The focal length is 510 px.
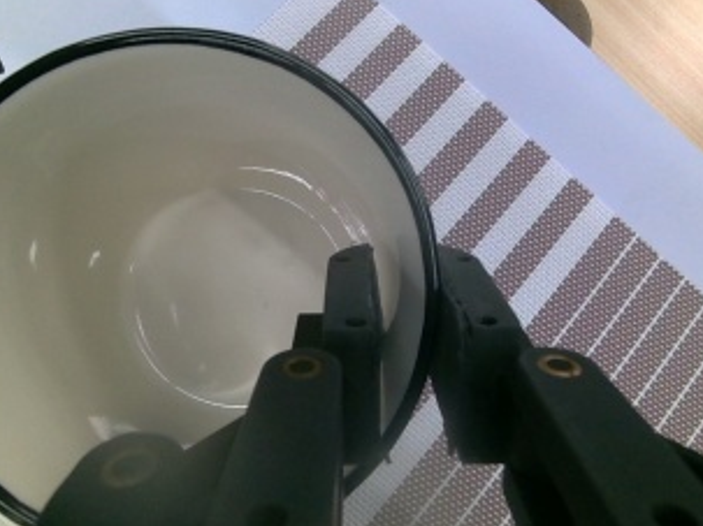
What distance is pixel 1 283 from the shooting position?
0.082m

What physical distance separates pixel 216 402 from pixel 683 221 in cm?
19.0

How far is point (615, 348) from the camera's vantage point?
18.9 centimetres

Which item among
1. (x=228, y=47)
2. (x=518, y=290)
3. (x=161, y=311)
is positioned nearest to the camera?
(x=228, y=47)

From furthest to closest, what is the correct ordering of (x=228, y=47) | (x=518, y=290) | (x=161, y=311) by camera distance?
(x=518, y=290) > (x=161, y=311) > (x=228, y=47)

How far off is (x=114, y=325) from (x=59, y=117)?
0.246ft

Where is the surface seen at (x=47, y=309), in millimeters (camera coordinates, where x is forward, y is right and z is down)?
(95, -57, 9)

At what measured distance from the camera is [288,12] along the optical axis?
0.191 meters

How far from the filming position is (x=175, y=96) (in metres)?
0.083

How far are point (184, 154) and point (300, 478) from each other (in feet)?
0.280

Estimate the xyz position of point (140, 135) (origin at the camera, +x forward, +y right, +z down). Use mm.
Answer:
(92, -39, -23)

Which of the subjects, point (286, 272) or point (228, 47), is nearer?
point (228, 47)

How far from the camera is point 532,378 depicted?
67 millimetres

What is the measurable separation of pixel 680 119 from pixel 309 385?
0.239 meters

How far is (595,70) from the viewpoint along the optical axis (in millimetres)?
203

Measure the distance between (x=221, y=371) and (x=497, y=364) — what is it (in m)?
0.112

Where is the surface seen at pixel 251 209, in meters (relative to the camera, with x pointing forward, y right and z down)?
(0.171, -0.034, -0.018)

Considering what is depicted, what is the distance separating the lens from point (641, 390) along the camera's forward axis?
0.189 meters

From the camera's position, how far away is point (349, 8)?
0.637ft

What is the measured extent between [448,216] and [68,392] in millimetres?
137

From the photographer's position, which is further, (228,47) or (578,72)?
(578,72)

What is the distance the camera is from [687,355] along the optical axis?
0.631 feet

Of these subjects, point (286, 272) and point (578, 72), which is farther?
point (578, 72)
